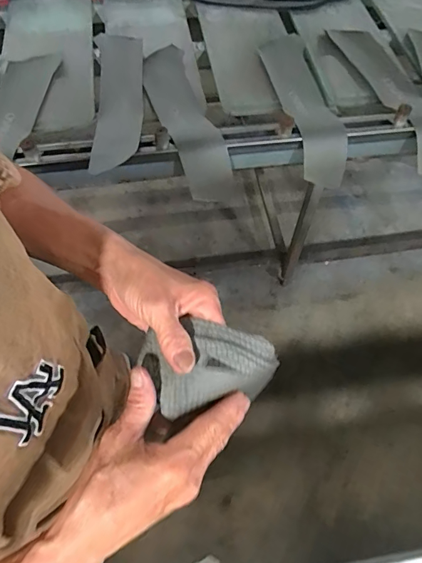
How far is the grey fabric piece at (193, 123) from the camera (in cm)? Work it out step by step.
Endpoints: (156, 51), (224, 202)
Real span: about 32.8 cm
Apparent span = sqrt((224 - 156)^2 + (202 - 51)^2) = 166 px
Focal length: about 410 px
Depth = focal length * real span / apparent span = 410 * 32.8 / 166 = 81.0 cm
